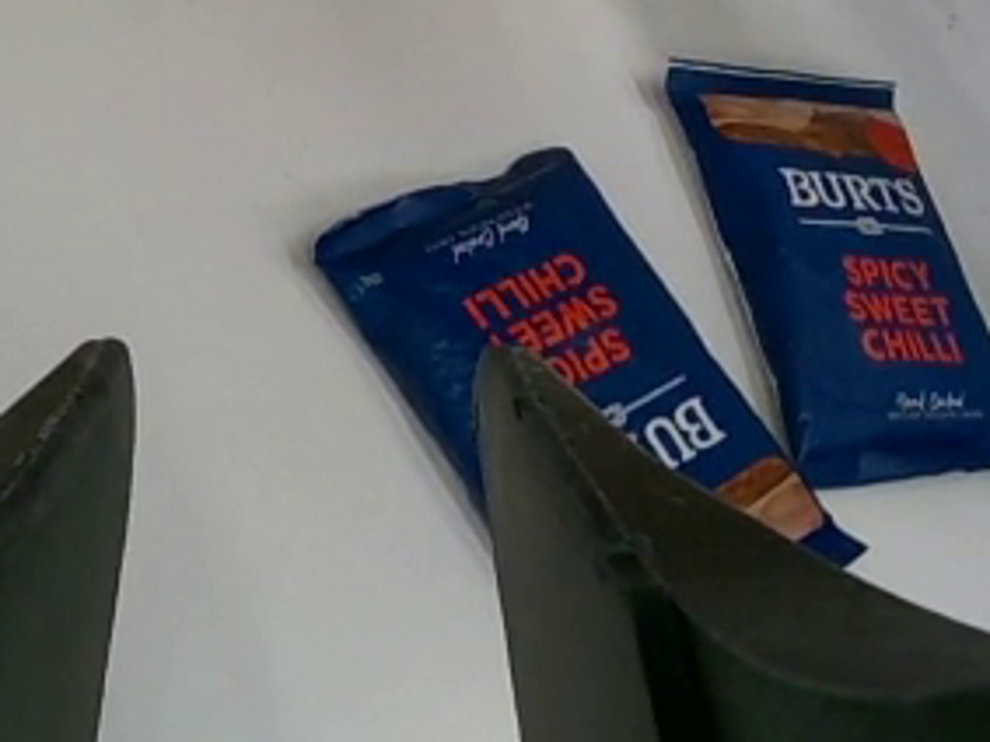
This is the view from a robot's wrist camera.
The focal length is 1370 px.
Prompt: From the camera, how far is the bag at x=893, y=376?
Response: The camera sees the bag at x=893, y=376 at a depth of 54.7 cm.

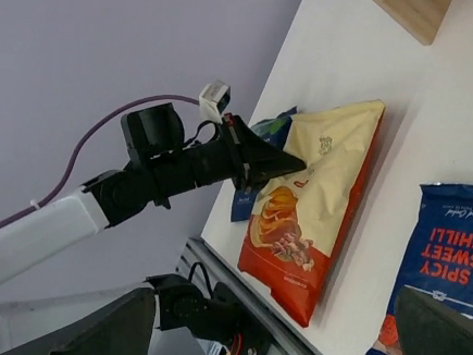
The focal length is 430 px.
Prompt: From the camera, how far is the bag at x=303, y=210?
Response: The camera sees the bag at x=303, y=210 at a depth of 55.1 cm.

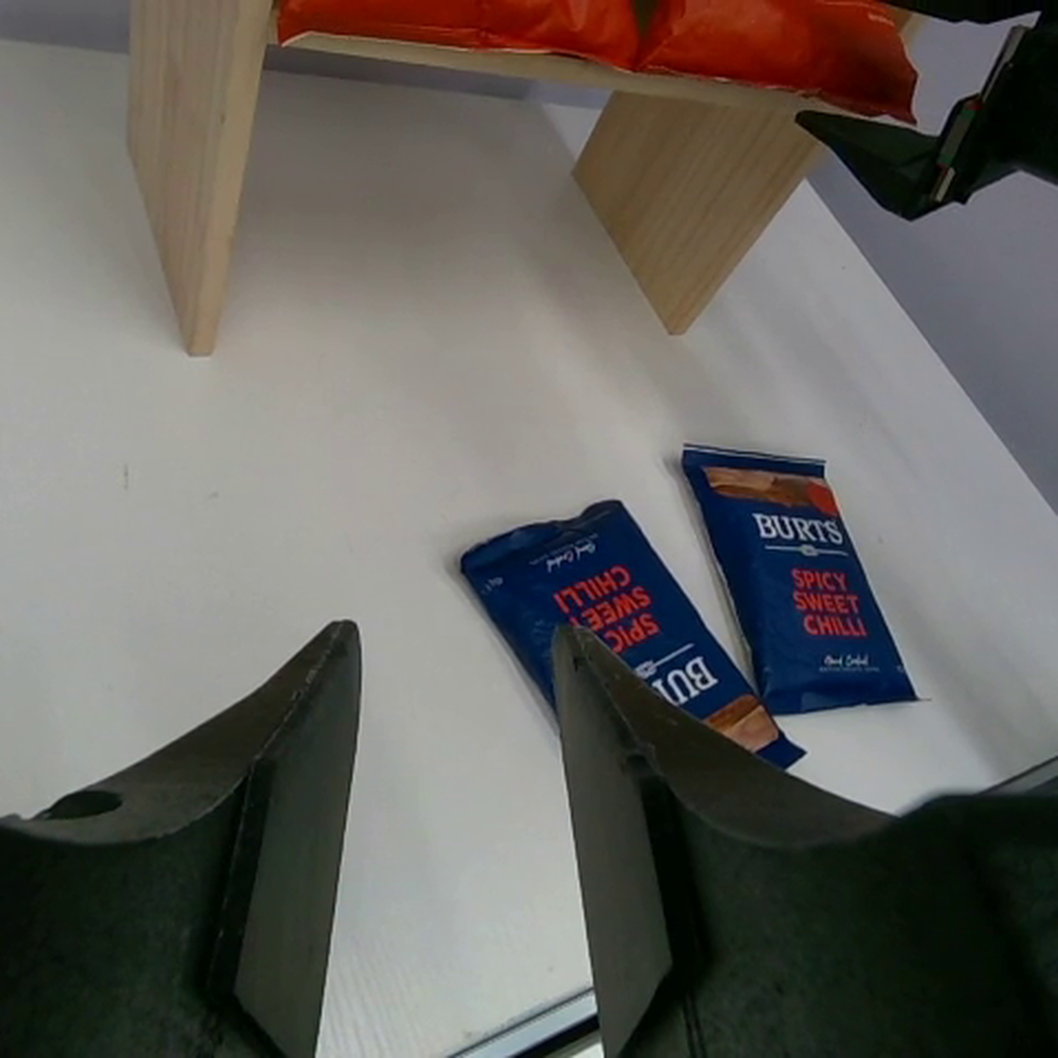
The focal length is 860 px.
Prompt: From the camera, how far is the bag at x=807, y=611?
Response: The camera sees the bag at x=807, y=611 at a depth of 55.7 cm.

